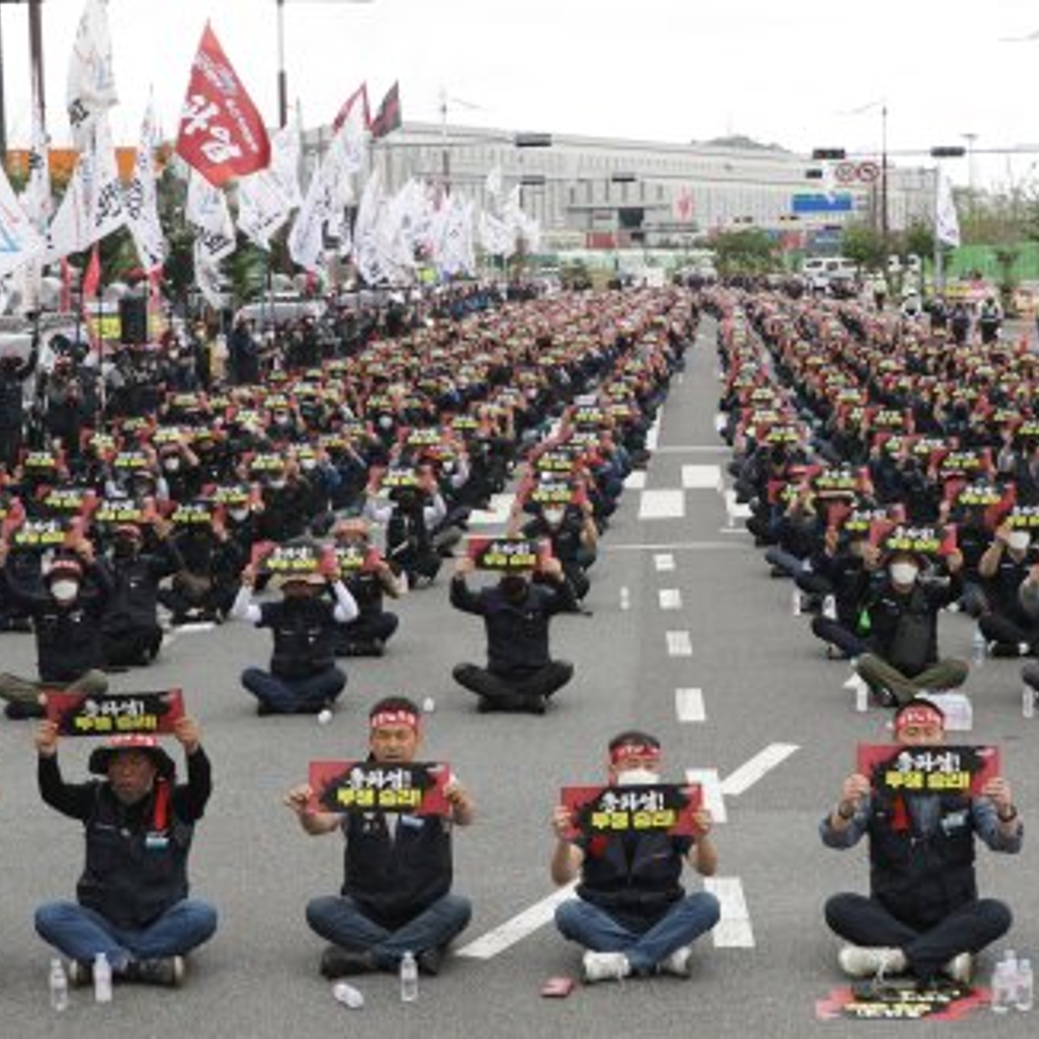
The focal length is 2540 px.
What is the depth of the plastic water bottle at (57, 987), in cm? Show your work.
Endpoints: (58, 956), (58, 1011)
Actual size ≈ 23.6 cm
Size in pixels = 1011 - 956 = 55 px
Depth = focal length × actual size / size in pixels = 2540 × 23.6 / 55 = 1089.9 cm
